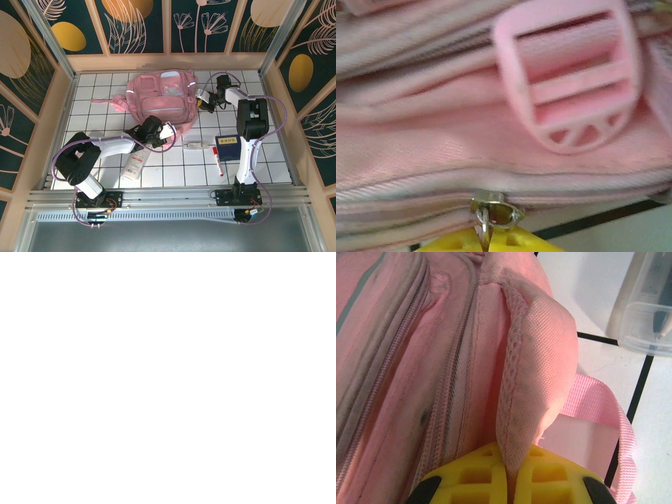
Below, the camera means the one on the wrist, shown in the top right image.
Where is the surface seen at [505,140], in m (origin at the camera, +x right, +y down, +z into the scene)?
(0.000, 0.004, 0.102)

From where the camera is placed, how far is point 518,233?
85 millimetres

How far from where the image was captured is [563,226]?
0.124 meters

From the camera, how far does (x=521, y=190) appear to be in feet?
0.326

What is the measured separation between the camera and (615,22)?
8.7 cm

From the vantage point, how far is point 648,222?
129 millimetres

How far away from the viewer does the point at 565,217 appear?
125 mm

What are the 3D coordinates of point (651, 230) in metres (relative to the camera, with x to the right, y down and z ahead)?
(0.053, 0.037, 0.129)

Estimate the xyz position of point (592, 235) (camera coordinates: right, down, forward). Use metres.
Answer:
(0.031, 0.038, 0.125)

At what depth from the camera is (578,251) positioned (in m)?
0.123

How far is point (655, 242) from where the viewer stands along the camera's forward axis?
0.128 m

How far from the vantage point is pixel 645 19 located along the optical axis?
9.6cm

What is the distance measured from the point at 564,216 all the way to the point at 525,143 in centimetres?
3.7

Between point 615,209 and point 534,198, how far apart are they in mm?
43
